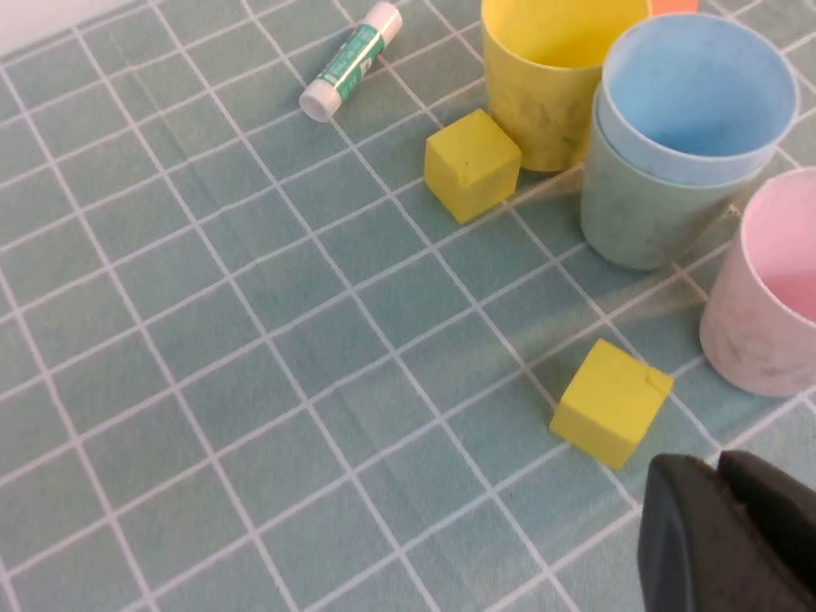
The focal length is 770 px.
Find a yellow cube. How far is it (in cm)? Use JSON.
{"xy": [610, 403], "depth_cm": 31.7}
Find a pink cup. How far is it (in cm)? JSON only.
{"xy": [778, 307], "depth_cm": 28.8}
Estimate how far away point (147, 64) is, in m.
0.456
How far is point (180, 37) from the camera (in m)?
0.466
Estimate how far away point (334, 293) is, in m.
0.383
